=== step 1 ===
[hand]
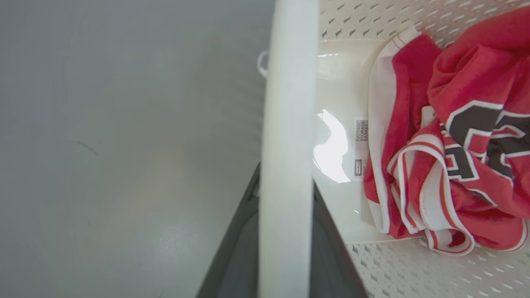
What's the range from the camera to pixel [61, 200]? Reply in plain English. Along the camera's viewing axis, pixel [61, 200] is 208 mm out.
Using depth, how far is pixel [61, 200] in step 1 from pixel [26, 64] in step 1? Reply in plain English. The actual distance between pixel [61, 200] in step 1 and pixel [26, 64] in step 1 is close to 115 mm.
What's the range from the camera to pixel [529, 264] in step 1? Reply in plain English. From the lens, pixel [529, 264] in step 1 is about 168 mm away.
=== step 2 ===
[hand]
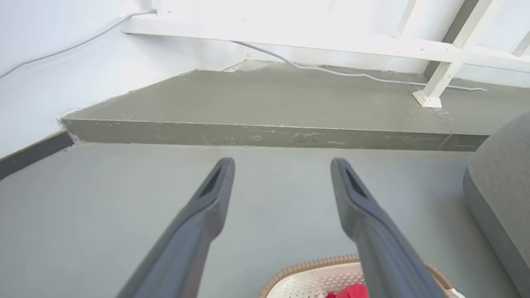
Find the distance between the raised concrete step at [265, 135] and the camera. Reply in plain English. The camera is separated from the raised concrete step at [265, 135] by 624 mm.
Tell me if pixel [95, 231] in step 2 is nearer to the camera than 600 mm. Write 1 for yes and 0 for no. 1
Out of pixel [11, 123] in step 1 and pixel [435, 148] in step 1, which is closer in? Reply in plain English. Of pixel [435, 148] in step 1 and pixel [11, 123] in step 1, the one nearer the lens is pixel [435, 148] in step 1.
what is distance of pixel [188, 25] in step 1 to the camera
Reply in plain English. The photo places pixel [188, 25] in step 1 at a depth of 195 mm.
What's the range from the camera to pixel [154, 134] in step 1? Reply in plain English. Pixel [154, 134] in step 1 is at a depth of 205 mm.
